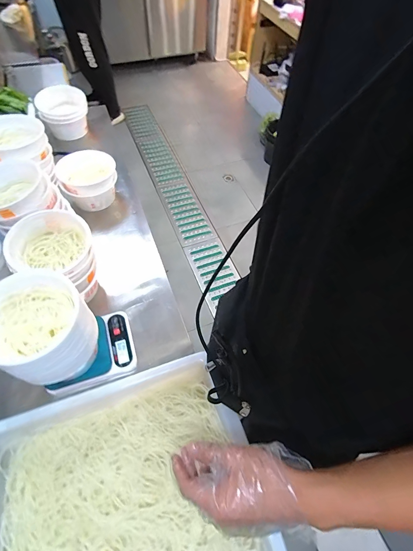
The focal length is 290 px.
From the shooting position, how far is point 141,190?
6.688 ft

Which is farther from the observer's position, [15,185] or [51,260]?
[15,185]

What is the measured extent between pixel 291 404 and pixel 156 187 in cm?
191.6

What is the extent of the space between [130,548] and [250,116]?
2.643m

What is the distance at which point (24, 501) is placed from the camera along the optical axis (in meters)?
0.486

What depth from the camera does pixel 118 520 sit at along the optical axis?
48.0 centimetres

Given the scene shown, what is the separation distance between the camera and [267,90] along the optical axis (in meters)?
2.421

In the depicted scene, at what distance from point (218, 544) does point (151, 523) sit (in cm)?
11.3

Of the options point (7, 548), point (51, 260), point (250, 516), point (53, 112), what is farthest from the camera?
point (53, 112)

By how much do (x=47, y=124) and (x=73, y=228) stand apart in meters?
0.634

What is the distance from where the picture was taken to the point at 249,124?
7.745 feet

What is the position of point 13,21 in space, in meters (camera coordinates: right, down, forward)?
(-1.060, -1.391, 1.605)

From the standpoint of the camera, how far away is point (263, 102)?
2.403 m

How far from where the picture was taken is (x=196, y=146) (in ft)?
7.696

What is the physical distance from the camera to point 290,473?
0.308 m

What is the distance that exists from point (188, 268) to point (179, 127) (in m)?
1.366

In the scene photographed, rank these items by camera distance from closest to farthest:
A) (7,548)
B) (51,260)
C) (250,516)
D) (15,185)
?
(250,516)
(7,548)
(51,260)
(15,185)

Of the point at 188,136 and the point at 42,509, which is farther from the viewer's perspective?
the point at 188,136

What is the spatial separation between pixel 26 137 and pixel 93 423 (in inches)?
29.65

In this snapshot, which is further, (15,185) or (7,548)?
(15,185)

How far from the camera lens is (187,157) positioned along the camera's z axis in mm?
2296

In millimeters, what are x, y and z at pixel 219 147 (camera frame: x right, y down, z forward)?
(104, -1012, 2320)

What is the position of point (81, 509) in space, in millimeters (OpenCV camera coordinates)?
(-207, 388, 487)
